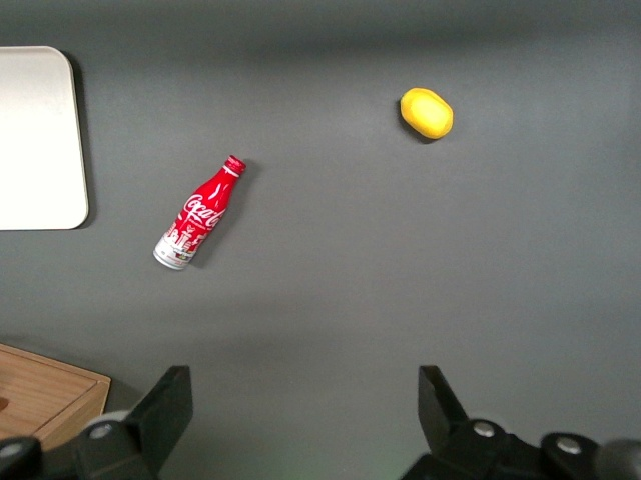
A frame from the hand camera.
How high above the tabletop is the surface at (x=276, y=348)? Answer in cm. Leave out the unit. 0.0
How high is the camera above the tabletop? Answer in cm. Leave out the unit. 59.4
